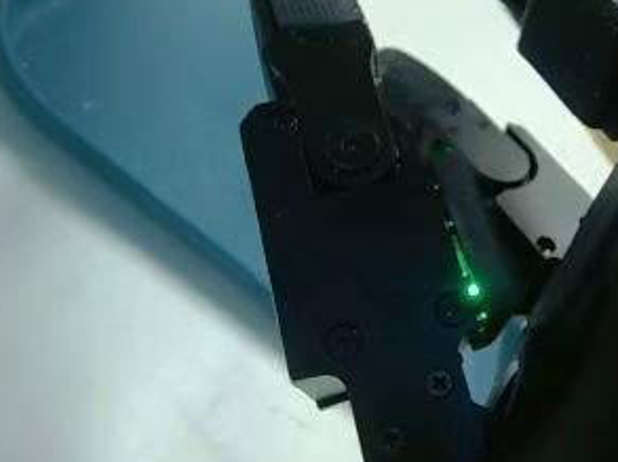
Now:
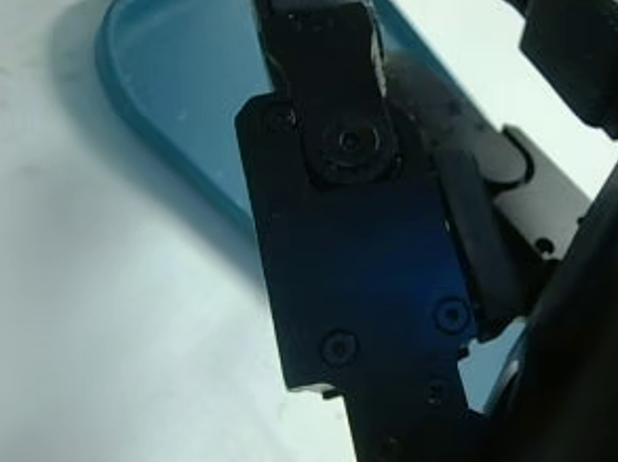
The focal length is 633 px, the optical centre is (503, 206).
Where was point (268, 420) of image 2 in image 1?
[201, 416]
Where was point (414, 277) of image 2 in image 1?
moved
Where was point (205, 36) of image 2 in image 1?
[111, 20]
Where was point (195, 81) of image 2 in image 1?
[101, 67]
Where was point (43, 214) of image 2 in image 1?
out of view
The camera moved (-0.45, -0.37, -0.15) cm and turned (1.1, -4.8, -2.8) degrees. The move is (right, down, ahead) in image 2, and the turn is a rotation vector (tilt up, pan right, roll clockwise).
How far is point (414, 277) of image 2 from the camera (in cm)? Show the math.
Same point in image 1: it moved, so can't triangulate
Estimated depth ~ 7.9 cm
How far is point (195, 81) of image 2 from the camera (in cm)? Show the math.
Same point in image 1: (101, 67)
Lens distortion: small
Without the rotation = (101, 67) rotated by (-1.1, 4.8, 2.8) degrees = (180, 69)
Disparity in x = 180 - 195 = -15 px
Pixels from centre = 180 - 503 = -323 px
Depth = (focal length * move right - pixels from centre * move ahead) / disparity = (633 * (-0.45) - (-323) * (-0.15)) / (-15) = (-284.85 - 48.45) / (-15) = -333.3 / (-15) = 22.2 cm
